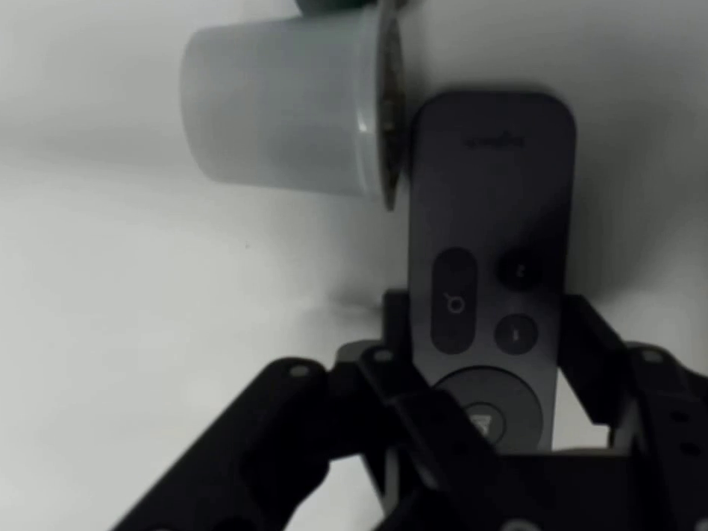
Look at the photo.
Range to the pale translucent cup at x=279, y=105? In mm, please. 132 millimetres
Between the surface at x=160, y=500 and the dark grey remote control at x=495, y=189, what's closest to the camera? the surface at x=160, y=500
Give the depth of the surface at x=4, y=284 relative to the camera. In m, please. 0.175 metres
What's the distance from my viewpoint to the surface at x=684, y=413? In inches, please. 3.7 inches
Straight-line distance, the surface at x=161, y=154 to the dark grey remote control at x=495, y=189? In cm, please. 9.8 centimetres
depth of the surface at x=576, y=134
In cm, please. 14.9 centimetres
